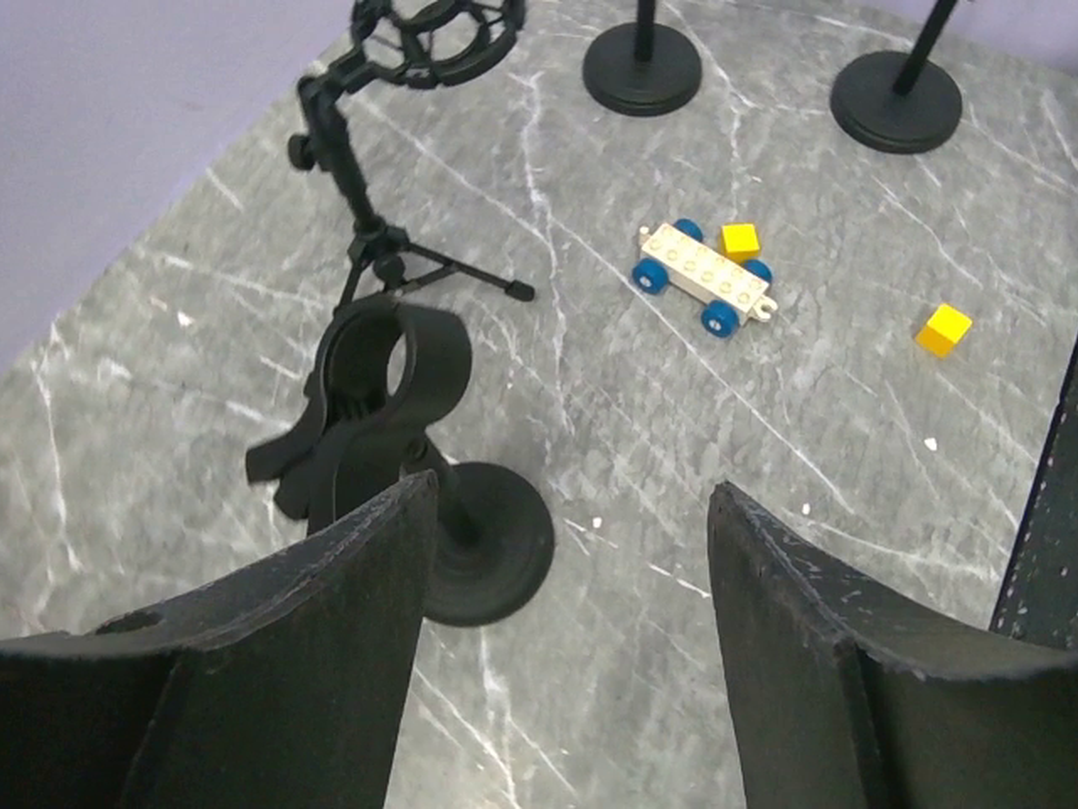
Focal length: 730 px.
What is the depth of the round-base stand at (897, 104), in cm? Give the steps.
Real size ≈ 11.2 cm
Edge pixels: (834, 83), (957, 124)
Size in the image = √((957 − 834)² + (124 − 83)²) = 130 px
Depth = focal length × real size ÷ size in the image = 730 × 11.2 ÷ 130 = 62.9 cm
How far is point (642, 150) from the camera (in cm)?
63.4
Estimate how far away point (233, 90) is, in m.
0.62
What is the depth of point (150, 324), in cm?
56.0
